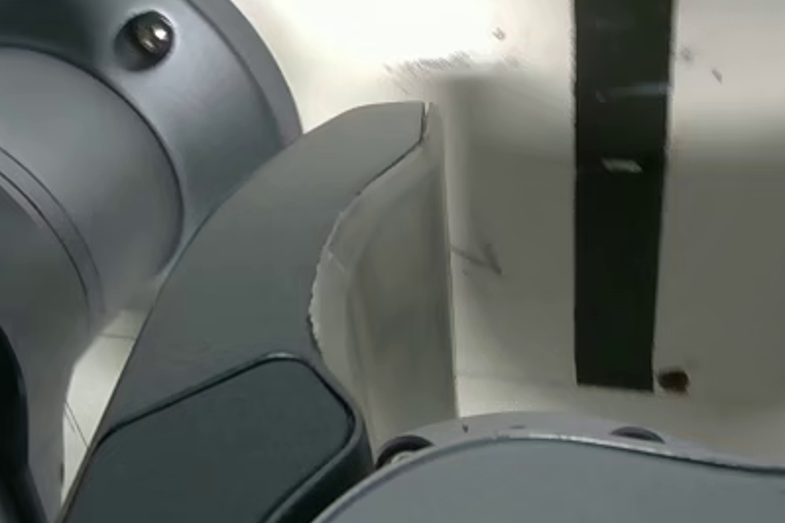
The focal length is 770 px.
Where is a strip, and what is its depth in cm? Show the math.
Position in the image: (624, 61)
Endpoints: (573, 64), (670, 70)
Span in pixels = sqrt((670 - 573)^2 + (70 - 64)^2) = 97 px
Physical span: about 1.9 cm
Depth = focal length * physical span / span in pixels = 770 * 1.9 / 97 = 15.1 cm
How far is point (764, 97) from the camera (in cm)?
15.5
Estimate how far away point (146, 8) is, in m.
0.160
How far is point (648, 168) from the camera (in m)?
0.169
